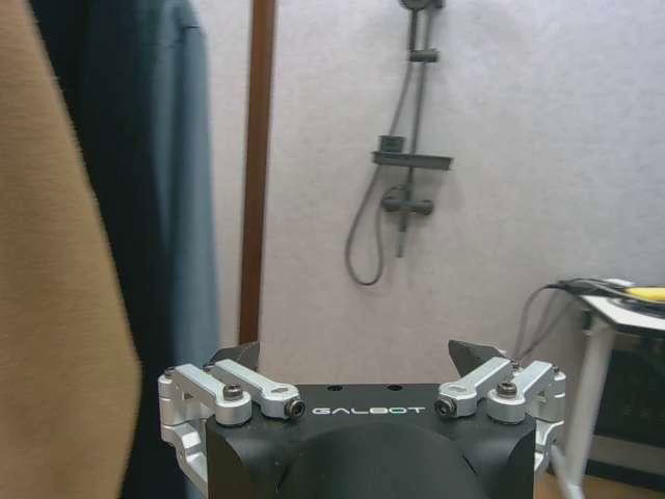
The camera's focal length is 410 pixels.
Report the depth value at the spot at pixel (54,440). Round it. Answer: Around 27 cm
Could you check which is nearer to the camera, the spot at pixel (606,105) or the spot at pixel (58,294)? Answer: The spot at pixel (58,294)
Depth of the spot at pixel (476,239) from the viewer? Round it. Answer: Around 153 cm
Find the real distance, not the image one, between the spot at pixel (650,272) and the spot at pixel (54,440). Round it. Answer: Around 172 cm
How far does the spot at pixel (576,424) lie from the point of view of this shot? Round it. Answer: Around 133 cm
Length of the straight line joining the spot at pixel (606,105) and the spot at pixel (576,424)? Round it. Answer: Around 107 cm
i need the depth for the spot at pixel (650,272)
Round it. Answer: Around 141 cm
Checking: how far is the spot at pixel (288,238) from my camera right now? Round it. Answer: Around 171 cm
